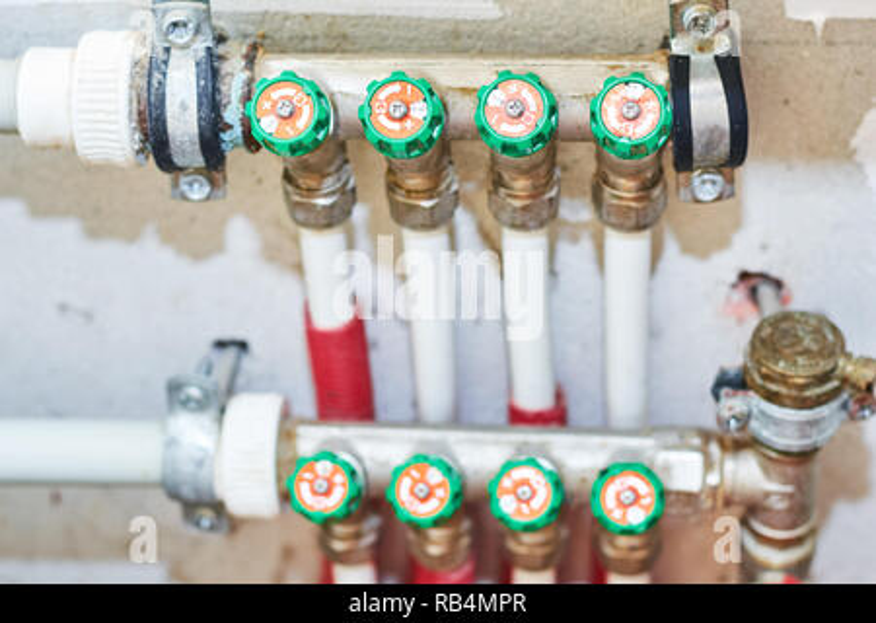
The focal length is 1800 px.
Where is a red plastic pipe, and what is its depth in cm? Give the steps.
Location: (341, 370)
Endpoints: (306, 306), (351, 421)
Apparent span = √((351 - 306)² + (421 - 306)²) = 123 px
Actual span ≈ 4.5 cm
Distance from the camera = focal length × actual span / apparent span = 1800 × 4.5 / 123 = 65.9 cm
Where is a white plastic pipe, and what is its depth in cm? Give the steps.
Location: (627, 328)
Endpoints: (625, 232), (627, 427)
Apparent span = √((627 - 625)² + (427 - 232)²) = 195 px
Actual span ≈ 6.8 cm
Distance from the camera = focal length × actual span / apparent span = 1800 × 6.8 / 195 = 62.8 cm
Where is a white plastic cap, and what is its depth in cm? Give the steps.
Location: (104, 98)
Endpoints: (104, 32), (104, 162)
Apparent span = 162 - 32 = 130 px
Actual span ≈ 4.1 cm
Distance from the camera = focal length × actual span / apparent span = 1800 × 4.1 / 130 = 56.8 cm
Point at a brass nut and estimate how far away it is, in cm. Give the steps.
Location: (795, 361)
Endpoints: (746, 351), (838, 368)
Apparent span = √((838 - 746)² + (368 - 351)²) = 94 px
Actual span ≈ 3.1 cm
Distance from the camera = focal length × actual span / apparent span = 1800 × 3.1 / 94 = 59.4 cm
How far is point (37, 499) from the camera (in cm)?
73.0
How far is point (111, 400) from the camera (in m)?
0.703
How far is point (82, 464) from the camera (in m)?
0.645
